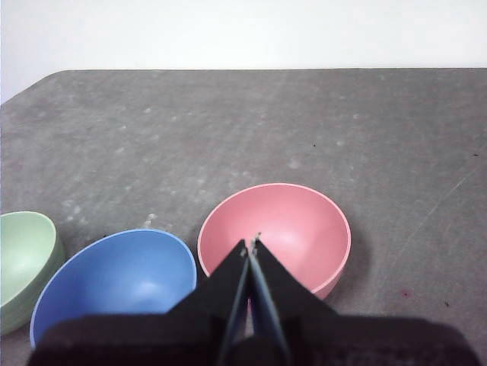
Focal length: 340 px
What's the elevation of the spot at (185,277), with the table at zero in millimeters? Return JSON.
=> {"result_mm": 38}
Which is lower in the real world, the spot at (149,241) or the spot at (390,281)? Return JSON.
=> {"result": "spot at (390,281)"}
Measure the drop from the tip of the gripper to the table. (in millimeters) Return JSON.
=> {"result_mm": 228}
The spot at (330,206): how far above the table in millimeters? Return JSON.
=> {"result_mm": 67}
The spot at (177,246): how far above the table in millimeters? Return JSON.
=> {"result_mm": 65}
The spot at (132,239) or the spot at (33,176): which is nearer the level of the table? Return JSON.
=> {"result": "spot at (33,176)"}
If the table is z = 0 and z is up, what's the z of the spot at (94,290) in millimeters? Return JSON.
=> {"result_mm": 33}
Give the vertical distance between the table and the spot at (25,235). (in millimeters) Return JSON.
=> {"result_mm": 42}
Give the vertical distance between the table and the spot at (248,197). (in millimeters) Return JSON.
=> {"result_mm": 60}
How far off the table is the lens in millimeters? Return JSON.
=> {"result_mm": 331}
